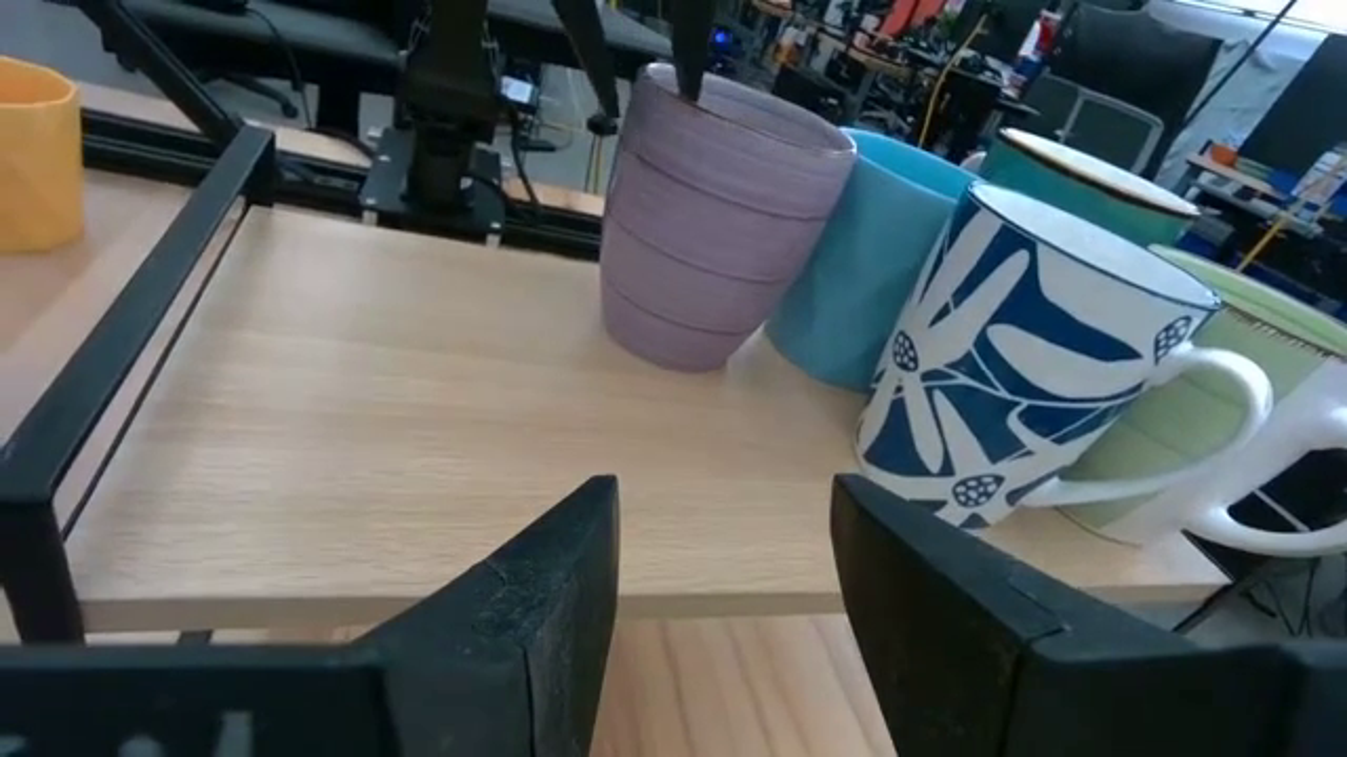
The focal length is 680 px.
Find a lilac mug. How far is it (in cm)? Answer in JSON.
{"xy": [706, 234], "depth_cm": 24.1}
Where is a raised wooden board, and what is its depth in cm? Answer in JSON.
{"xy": [382, 423], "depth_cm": 21.1}
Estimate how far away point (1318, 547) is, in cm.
23.1
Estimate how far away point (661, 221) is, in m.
0.243
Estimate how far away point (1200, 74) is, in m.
3.127
